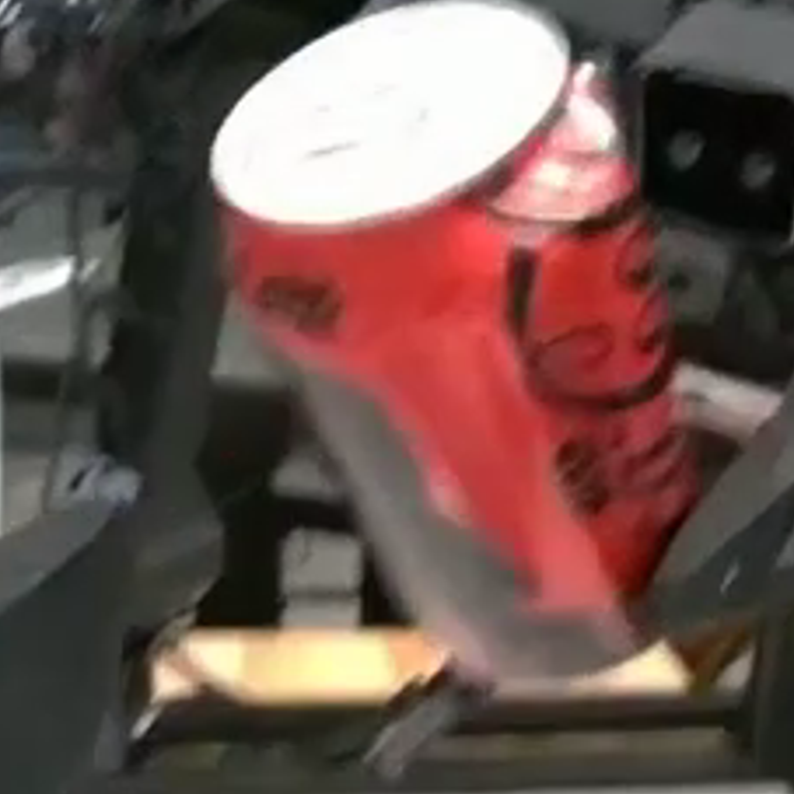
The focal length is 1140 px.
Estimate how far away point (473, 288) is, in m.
0.168
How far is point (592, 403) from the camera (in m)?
0.181
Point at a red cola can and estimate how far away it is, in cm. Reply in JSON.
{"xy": [438, 225], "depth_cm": 16.4}
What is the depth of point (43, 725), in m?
0.087
